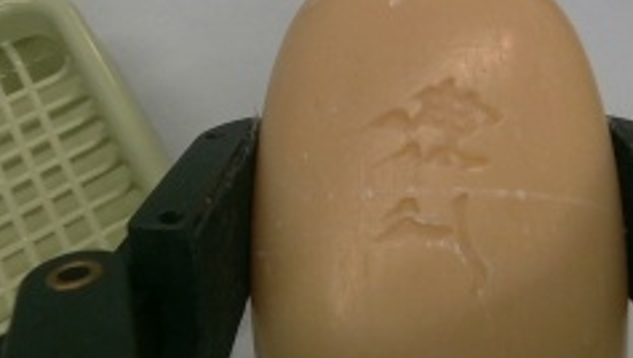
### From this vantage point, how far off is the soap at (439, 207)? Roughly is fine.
8 centimetres

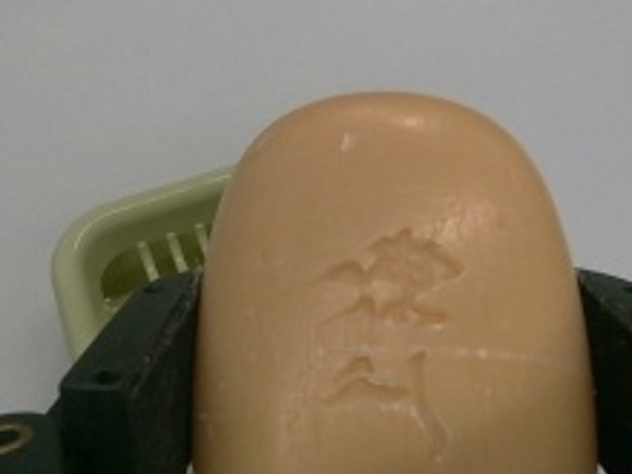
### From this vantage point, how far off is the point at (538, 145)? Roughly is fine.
24 centimetres

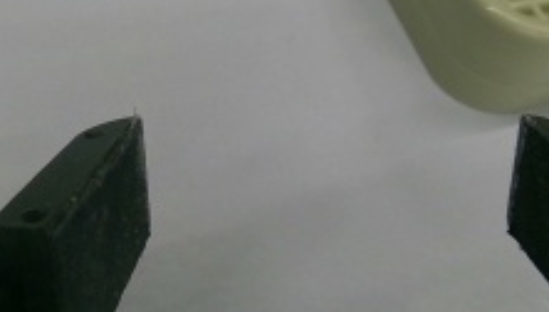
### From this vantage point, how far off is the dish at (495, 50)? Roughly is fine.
15 centimetres

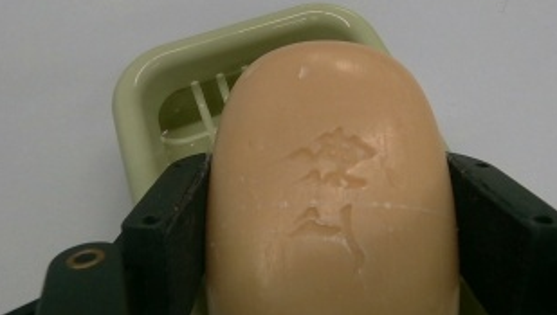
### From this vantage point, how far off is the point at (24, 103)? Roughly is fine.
15 centimetres

